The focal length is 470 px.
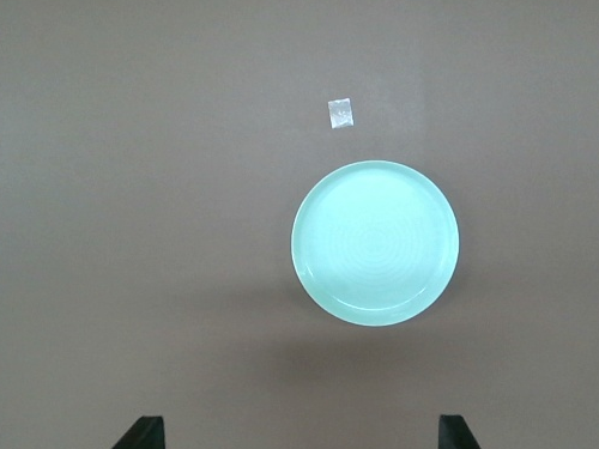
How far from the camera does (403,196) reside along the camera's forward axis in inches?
20.06

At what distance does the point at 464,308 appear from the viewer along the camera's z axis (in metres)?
0.518

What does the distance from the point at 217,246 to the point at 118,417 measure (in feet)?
0.818

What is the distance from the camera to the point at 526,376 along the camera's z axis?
0.517 metres

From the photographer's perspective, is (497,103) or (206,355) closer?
(497,103)

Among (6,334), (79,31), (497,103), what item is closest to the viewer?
(497,103)

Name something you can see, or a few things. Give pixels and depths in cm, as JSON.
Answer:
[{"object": "green plate", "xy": [375, 243], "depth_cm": 51.8}]

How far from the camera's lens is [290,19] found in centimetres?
50.7

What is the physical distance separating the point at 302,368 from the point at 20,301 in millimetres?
344

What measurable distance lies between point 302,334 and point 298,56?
0.311 meters

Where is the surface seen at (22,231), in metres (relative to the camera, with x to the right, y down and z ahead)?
(-0.321, 0.009, 0.559)

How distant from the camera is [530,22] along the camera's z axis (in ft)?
1.579

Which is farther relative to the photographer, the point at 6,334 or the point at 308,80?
the point at 6,334

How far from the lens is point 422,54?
49.6 centimetres

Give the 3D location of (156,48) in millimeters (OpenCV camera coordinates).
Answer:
(-154, -190, 524)

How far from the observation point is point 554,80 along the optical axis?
485 mm

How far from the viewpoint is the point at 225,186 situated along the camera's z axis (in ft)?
1.745

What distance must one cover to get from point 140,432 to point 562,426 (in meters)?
0.555
